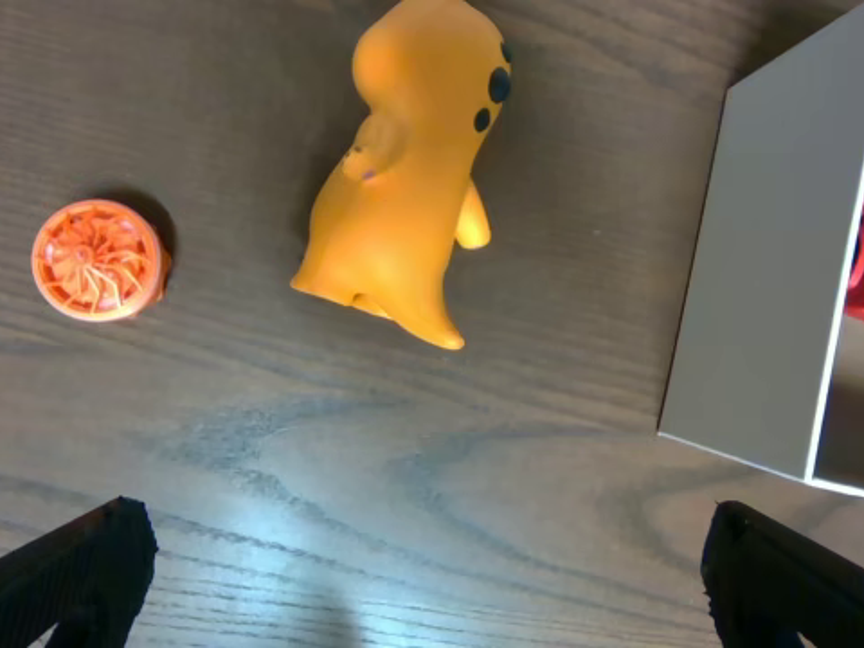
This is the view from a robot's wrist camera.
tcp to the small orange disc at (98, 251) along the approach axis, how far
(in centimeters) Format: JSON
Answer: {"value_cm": 16.2}
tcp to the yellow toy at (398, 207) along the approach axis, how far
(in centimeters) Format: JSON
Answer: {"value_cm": 14.6}
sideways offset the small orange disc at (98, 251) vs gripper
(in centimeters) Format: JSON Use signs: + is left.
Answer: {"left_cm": 13.6}
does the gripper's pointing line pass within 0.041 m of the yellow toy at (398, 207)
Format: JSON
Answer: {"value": true}
